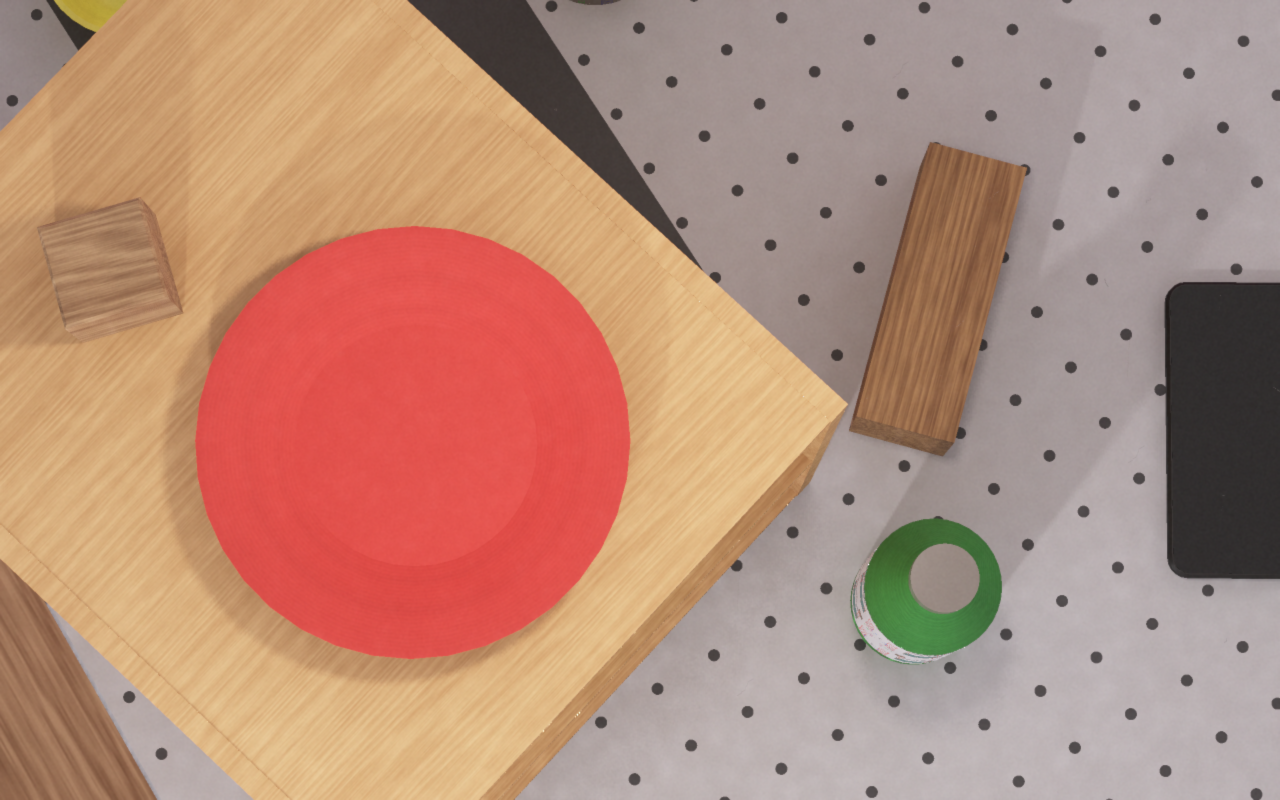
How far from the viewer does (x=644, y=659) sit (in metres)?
1.574

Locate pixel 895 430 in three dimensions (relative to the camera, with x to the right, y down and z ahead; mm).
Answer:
(122, 15, 1535)

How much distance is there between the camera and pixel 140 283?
4.028ft

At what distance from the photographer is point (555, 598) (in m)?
1.234

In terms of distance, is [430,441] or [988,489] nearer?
[430,441]

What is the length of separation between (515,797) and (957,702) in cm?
22.1

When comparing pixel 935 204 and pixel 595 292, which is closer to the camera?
pixel 595 292

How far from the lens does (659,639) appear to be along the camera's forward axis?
1.565 meters

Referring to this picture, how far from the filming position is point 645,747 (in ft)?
5.146

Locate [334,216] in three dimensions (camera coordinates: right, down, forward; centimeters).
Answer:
(-12.1, -7.3, 127.2)

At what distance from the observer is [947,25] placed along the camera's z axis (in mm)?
1611

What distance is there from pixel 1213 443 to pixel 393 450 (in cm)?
49.5

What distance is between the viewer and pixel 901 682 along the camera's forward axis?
157.1cm

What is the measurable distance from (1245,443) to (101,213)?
2.025ft

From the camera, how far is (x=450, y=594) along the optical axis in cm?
124.4

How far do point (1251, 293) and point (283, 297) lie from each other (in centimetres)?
55.3
